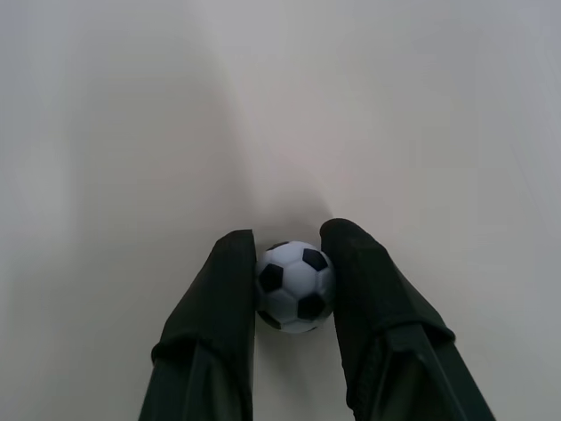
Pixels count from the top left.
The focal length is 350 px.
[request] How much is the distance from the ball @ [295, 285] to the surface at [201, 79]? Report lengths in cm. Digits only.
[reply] 9.2
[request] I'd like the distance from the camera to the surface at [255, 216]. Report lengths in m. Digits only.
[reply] 0.112
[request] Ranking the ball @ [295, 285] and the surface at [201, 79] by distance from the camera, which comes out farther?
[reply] surface at [201, 79]
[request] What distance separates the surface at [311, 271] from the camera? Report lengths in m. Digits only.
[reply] 0.079
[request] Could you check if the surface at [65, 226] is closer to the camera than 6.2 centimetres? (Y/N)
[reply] N
